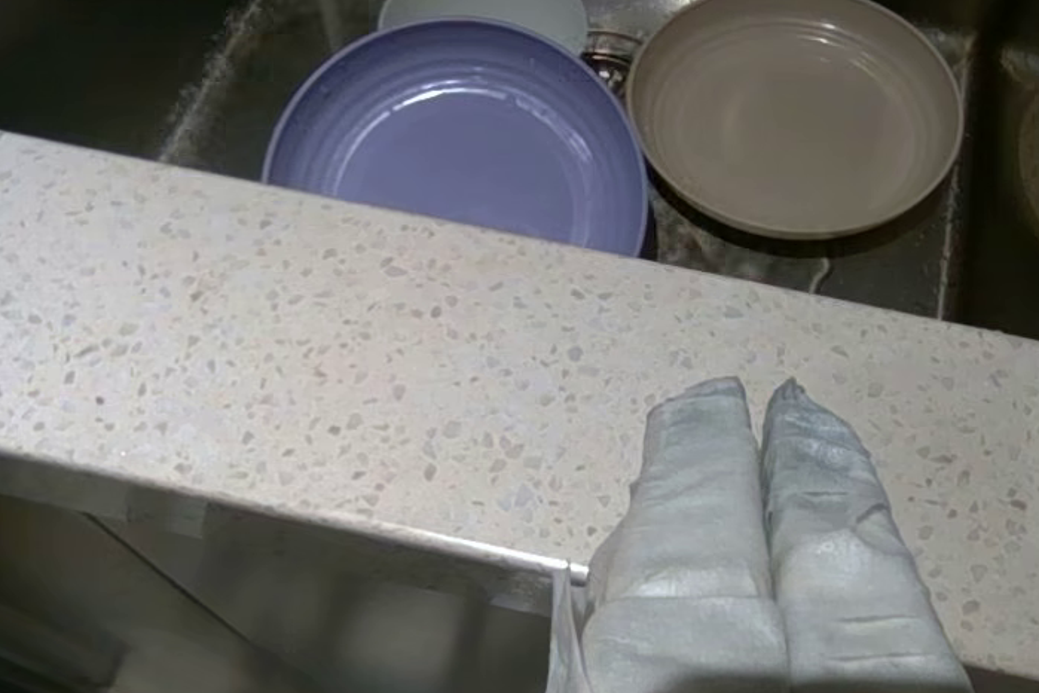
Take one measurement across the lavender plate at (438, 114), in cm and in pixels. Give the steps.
Actual size ~ 17.6 cm
Edges: (300, 87), (639, 154)
Size in pixels = sqrt((639 - 300)**2 + (154 - 87)**2) = 346 px
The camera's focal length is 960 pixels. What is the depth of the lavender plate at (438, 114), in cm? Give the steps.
Depth = focal length * actual size / size in pixels = 960 * 17.6 / 346 = 48.8 cm
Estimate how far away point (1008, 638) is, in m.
0.24
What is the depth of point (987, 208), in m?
0.54
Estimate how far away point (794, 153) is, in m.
0.57
